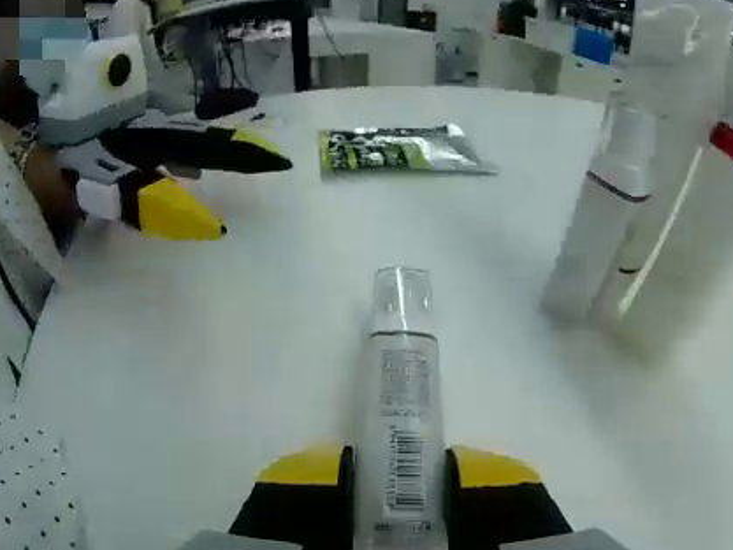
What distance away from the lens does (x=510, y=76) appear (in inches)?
124.42

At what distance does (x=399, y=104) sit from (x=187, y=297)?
42.9 centimetres

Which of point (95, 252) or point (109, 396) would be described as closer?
point (109, 396)

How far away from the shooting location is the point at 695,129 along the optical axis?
10.5 centimetres

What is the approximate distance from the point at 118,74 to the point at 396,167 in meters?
0.24

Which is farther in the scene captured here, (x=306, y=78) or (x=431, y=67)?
(x=431, y=67)

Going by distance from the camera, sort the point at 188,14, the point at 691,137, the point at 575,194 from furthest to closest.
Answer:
the point at 188,14, the point at 575,194, the point at 691,137

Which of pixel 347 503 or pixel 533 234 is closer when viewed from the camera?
pixel 347 503

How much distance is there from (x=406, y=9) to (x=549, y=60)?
2373mm

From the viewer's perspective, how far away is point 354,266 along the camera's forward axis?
230 millimetres

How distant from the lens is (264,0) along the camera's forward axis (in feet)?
1.69

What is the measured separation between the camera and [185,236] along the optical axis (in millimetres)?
178

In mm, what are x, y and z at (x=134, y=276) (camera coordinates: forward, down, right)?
(222, 0, -161)

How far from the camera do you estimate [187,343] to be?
0.18 meters

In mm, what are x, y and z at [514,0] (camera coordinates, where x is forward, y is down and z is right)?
(2848, -2871, 1437)

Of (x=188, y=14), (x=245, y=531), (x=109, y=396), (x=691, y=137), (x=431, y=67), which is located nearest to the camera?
(x=245, y=531)

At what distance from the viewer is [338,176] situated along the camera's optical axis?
32.2 cm

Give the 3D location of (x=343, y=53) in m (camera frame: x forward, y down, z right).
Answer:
(1.766, -1.203, -0.146)

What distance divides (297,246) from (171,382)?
121mm

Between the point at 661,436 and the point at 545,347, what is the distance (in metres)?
0.09

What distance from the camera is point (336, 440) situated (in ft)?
0.48

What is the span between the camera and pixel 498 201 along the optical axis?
0.976 feet

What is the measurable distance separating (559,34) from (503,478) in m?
3.53
